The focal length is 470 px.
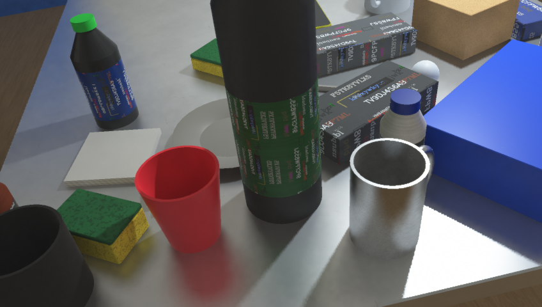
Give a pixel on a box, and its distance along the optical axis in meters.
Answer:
(363, 42), 0.732 meters

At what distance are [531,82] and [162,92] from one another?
1.702 ft

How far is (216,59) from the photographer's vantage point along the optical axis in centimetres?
76.0

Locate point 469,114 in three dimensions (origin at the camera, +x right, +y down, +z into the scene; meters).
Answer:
(0.220, -0.044, 0.522)

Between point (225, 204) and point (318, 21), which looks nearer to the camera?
point (225, 204)

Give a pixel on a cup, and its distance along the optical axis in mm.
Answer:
(178, 180), 503 mm

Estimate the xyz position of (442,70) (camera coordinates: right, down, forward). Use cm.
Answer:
(26.2, -12.6, 71.9)

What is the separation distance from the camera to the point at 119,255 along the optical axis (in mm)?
480

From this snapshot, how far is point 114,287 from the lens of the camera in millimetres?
464

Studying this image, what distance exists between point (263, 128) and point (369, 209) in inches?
4.75

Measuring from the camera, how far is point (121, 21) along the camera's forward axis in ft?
3.27

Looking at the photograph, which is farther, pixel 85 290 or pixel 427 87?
pixel 427 87

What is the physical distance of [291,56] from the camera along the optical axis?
38.8 cm

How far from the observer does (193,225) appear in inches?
17.91

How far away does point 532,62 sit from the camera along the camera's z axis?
1.943 feet

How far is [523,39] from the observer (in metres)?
0.77

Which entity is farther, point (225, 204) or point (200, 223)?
point (225, 204)

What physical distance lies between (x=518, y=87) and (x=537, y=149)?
0.387ft

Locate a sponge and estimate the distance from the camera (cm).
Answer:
[103, 224], 48.2 cm

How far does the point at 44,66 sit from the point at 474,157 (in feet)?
2.45
